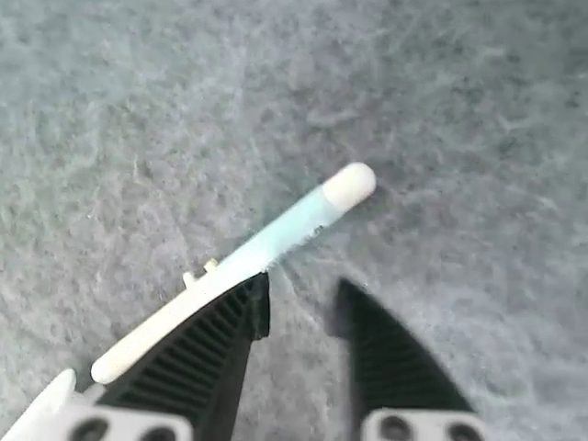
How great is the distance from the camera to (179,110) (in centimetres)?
15.0

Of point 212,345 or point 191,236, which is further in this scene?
point 191,236

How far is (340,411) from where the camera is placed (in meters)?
0.151

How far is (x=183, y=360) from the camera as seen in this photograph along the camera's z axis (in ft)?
0.306

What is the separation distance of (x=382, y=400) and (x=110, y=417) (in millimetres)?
51

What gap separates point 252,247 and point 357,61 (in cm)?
7.0

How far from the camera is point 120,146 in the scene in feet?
0.527

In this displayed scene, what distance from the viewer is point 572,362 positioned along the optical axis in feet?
0.405

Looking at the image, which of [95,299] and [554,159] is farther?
[95,299]

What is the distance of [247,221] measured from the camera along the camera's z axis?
148 millimetres

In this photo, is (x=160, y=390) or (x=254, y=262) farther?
(x=254, y=262)

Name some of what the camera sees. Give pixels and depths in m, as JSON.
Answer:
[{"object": "pen", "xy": [275, 239], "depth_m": 0.141}]

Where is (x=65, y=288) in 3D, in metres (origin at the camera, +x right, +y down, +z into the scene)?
(-0.105, 0.030, 0.185)

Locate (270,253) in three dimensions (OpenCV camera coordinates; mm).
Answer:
(-11, 11, 144)

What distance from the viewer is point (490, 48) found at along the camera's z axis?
0.115 metres

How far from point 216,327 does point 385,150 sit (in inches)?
2.84

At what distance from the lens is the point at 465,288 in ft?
0.422

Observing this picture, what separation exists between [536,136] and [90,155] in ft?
0.519
